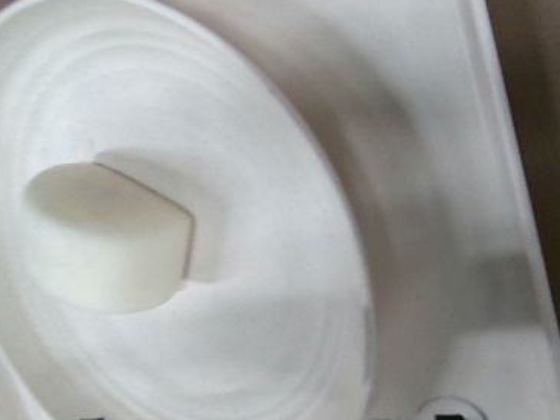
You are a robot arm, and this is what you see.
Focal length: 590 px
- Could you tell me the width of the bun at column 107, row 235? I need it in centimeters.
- 5.6 cm
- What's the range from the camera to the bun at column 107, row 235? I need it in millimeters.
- 197 mm
